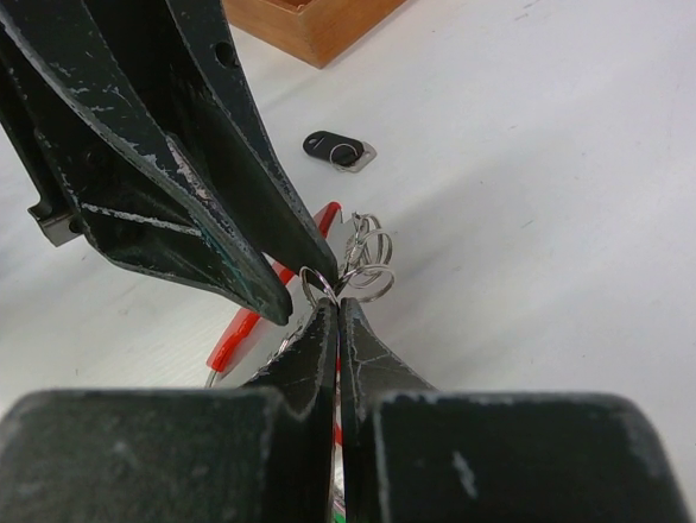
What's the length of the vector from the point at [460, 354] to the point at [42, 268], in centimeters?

Just about 32 cm.

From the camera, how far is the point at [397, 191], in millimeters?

Close to 282 mm.

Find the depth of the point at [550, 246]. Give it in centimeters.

Looks like 23 cm.

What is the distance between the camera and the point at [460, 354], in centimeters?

Roughly 22 cm.

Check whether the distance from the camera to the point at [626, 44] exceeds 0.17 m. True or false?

true

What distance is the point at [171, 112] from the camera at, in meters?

0.15 m or so.

